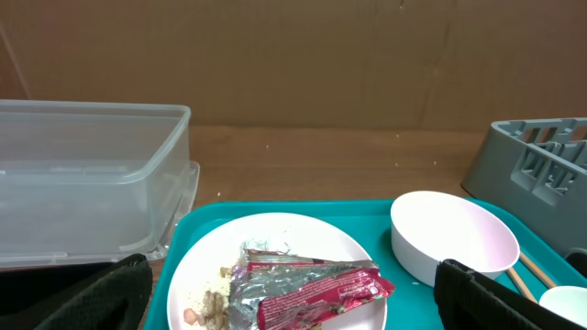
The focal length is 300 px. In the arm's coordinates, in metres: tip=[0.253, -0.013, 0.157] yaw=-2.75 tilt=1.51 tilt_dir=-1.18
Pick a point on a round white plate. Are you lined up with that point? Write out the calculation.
Round white plate: pixel (315, 238)
Where the gripper would land if it went straight down: below the image
Error right in the image ≈ 0.032 m
Error up in the image ≈ 0.177 m
Image right, in the arm's axes = (cos(yaw), sin(yaw)) = (cos(-2.75), sin(-2.75)) = (-0.924, -0.382)
Image up, in the arm's axes = (-sin(yaw), cos(yaw)) = (0.382, -0.924)
Move = error right × image right + error up × image up = 0.032 × (-0.924, -0.382) + 0.177 × (0.382, -0.924) = (0.038, -0.176) m
New position = tip + move = (0.253, -0.013) + (0.038, -0.176) = (0.291, -0.189) m
Length of the move = √(0.038² + (-0.176)²) = 0.180 m
Lined up (within 0.02 m)? 0.180 ≥ 0.02, so no
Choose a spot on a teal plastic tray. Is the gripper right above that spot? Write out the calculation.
Teal plastic tray: pixel (413, 311)
Where the gripper would land if it went straight down: below the image
Error right in the image ≈ 0.117 m
Error up in the image ≈ 0.101 m
Image right, in the arm's axes = (cos(yaw), sin(yaw)) = (cos(-2.75), sin(-2.75)) = (-0.924, -0.382)
Image up, in the arm's axes = (-sin(yaw), cos(yaw)) = (0.382, -0.924)
Move = error right × image right + error up × image up = 0.117 × (-0.924, -0.382) + 0.101 × (0.382, -0.924) = (-0.070, -0.138) m
New position = tip + move = (0.253, -0.013) + (-0.070, -0.138) = (0.183, -0.151) m
Length of the move = √((-0.070)² + (-0.138)²) = 0.155 m
Lined up (within 0.02 m)? 0.155 ≥ 0.02, so no
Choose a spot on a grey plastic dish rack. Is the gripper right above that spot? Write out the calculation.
Grey plastic dish rack: pixel (526, 175)
Where the gripper would land if it went straight down: below the image
Error right in the image ≈ 0.290 m
Error up in the image ≈ 0.244 m
Image right, in the arm's axes = (cos(yaw), sin(yaw)) = (cos(-2.75), sin(-2.75)) = (-0.924, -0.382)
Image up, in the arm's axes = (-sin(yaw), cos(yaw)) = (0.382, -0.924)
Move = error right × image right + error up × image up = 0.290 × (-0.924, -0.382) + 0.244 × (0.382, -0.924) = (-0.175, -0.336) m
New position = tip + move = (0.253, -0.013) + (-0.175, -0.336) = (0.078, -0.349) m
Length of the move = √((-0.175)² + (-0.336)²) = 0.379 m
Lined up (within 0.02 m)? 0.379 ≥ 0.02, so no
